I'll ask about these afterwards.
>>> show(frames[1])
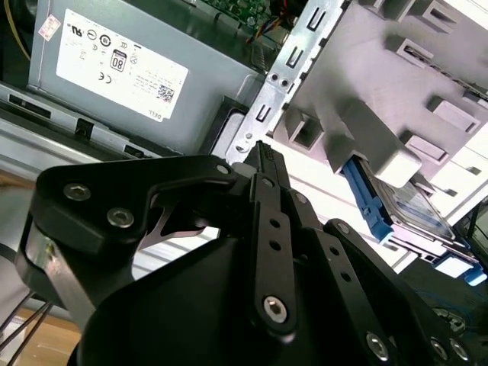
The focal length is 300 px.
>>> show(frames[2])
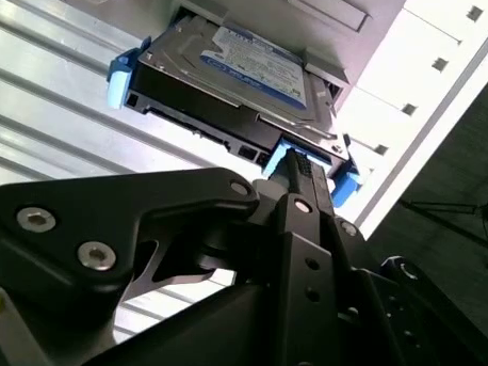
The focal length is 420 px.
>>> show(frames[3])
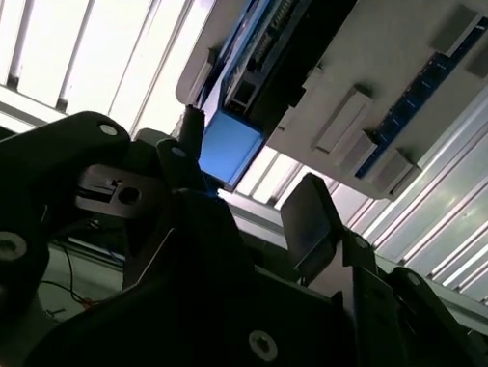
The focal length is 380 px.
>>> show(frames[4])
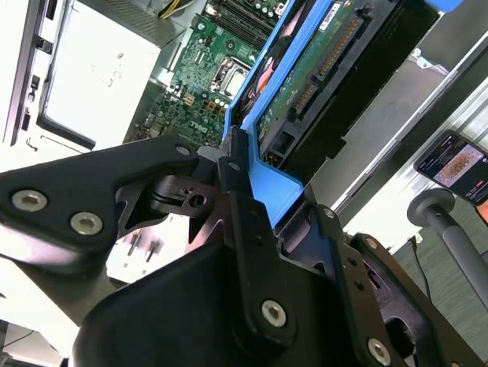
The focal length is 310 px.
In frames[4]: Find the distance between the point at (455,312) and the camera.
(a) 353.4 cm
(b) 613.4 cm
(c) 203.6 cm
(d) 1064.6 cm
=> (c) 203.6 cm
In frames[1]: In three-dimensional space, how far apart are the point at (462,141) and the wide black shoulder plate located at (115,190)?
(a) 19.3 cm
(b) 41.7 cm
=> (b) 41.7 cm
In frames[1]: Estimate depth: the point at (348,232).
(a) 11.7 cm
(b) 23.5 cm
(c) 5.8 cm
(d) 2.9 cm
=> (a) 11.7 cm
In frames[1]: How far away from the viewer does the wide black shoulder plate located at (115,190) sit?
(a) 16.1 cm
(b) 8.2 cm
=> (b) 8.2 cm
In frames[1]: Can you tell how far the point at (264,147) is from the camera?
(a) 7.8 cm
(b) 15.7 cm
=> (b) 15.7 cm
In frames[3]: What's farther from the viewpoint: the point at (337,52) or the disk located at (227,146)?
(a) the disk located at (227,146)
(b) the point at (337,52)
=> (b) the point at (337,52)
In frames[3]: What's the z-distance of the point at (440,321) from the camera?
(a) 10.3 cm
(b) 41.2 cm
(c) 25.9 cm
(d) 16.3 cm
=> (a) 10.3 cm
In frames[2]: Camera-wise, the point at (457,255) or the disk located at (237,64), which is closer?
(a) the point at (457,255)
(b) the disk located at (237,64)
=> (b) the disk located at (237,64)
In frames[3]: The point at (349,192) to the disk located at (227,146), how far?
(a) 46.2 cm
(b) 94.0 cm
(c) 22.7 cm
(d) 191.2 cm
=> (c) 22.7 cm
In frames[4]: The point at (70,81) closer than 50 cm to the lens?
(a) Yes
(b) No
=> (a) Yes
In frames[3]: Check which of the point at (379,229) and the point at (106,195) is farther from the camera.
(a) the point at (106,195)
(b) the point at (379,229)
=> (b) the point at (379,229)
